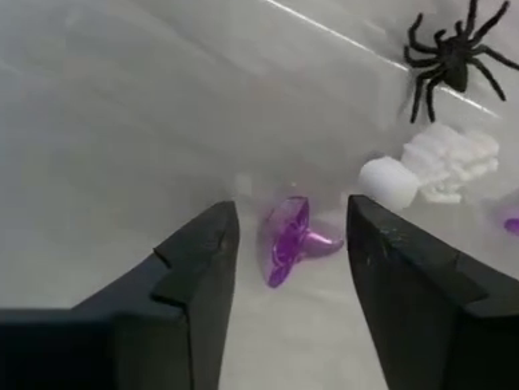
<question>Before approaching the leggy black spider, how far must I move horizontally and vertically to be lined up, in centimetres?</question>
<answer>3.4 right, then 4.2 up</answer>
<question>How far from the camera would you say the leggy black spider is, in centimetres? Leave out the unit.</question>
<answer>9.7</answer>
